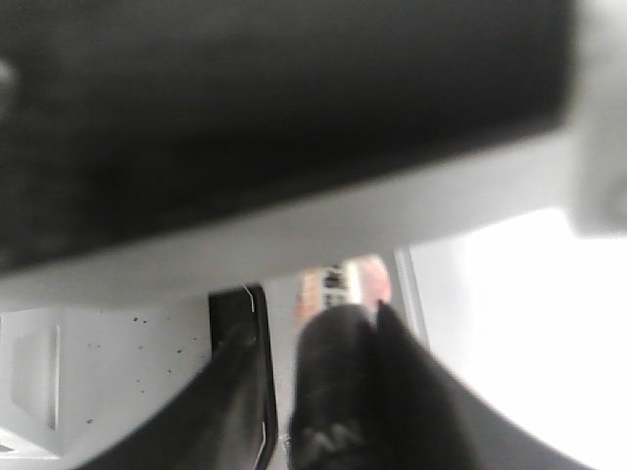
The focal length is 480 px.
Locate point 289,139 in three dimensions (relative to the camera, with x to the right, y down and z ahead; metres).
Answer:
(-0.006, -0.024, 0.137)

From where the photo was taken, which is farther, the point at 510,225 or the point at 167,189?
the point at 510,225

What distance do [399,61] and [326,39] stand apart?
1.9 cm

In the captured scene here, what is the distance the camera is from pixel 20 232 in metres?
0.16

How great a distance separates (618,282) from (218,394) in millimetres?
271

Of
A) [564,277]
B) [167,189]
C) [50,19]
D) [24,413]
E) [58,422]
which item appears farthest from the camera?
[58,422]

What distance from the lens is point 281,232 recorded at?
0.542ft

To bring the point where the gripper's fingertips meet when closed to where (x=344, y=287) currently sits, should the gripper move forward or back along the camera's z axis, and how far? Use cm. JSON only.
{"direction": "forward", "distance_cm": 2.1}

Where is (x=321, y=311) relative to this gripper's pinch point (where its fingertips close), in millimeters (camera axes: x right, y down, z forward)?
(0, -9, 10)

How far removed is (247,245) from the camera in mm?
171

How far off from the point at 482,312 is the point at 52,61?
0.32m

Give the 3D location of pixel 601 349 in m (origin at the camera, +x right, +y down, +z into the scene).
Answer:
(0.168, 0.072, 0.281)

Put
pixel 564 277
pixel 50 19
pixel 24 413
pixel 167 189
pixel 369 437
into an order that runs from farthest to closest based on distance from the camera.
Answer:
1. pixel 24 413
2. pixel 564 277
3. pixel 167 189
4. pixel 50 19
5. pixel 369 437

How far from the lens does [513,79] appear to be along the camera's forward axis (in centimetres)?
13.1

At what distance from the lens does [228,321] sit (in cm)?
99.5

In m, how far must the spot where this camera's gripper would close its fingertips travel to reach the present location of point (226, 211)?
0.06

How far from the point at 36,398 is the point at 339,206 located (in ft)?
1.56

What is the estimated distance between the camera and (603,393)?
0.916ft

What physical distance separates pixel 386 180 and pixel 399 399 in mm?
80

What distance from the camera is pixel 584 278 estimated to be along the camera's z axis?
29.2cm

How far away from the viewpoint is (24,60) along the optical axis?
12.1cm

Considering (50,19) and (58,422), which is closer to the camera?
(50,19)

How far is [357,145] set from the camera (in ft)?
0.46

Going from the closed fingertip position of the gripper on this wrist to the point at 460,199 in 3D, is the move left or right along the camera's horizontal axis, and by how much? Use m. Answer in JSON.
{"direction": "right", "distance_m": 0.048}

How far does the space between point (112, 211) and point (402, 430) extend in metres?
0.11

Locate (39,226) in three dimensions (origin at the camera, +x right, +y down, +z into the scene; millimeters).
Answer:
(-89, 1, 159)

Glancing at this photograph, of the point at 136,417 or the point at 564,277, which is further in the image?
the point at 136,417
